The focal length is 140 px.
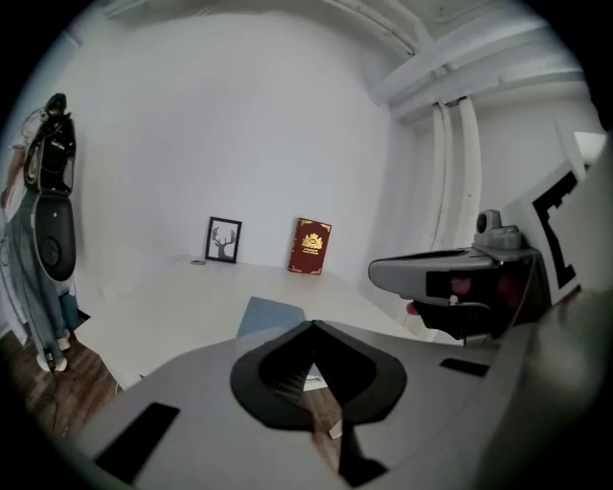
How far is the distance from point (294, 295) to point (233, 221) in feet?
1.431

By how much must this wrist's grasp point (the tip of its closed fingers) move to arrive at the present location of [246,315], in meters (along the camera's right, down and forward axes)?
(-0.157, 0.116, 0.204)

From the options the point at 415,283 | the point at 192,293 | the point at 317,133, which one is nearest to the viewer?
the point at 415,283

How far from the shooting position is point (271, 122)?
0.576 metres

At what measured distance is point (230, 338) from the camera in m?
0.231

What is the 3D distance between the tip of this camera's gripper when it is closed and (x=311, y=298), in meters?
0.392

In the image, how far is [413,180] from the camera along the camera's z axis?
905 mm

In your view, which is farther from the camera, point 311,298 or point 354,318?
point 311,298

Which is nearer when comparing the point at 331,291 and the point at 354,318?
the point at 354,318

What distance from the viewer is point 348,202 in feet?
2.546

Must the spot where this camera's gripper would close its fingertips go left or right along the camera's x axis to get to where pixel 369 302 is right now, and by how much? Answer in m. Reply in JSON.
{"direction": "right", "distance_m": 0.230}

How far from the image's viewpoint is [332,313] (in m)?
0.402

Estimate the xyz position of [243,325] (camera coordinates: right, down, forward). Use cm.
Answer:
(-14.1, 17.6, 27.7)

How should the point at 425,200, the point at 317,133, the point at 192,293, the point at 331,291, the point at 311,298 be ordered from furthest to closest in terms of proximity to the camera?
the point at 425,200 > the point at 317,133 > the point at 331,291 > the point at 311,298 > the point at 192,293

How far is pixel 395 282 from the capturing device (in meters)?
0.105

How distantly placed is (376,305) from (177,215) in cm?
135.5

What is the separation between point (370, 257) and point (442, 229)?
17.82 inches

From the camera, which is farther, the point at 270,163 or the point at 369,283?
the point at 369,283

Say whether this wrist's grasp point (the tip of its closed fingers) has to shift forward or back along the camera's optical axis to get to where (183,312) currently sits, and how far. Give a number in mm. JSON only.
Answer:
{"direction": "forward", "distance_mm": 138}

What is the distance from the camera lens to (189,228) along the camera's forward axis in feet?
1.844

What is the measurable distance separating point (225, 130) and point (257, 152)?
0.196 m

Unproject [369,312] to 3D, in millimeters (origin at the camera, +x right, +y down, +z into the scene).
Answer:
(205, 227, 442)

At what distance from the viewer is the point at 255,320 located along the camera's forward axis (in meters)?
0.306

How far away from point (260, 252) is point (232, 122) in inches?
25.71

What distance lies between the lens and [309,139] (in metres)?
0.648

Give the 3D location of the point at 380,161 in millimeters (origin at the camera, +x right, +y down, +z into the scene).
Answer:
(464, -541, 794)

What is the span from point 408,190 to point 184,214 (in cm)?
138.5
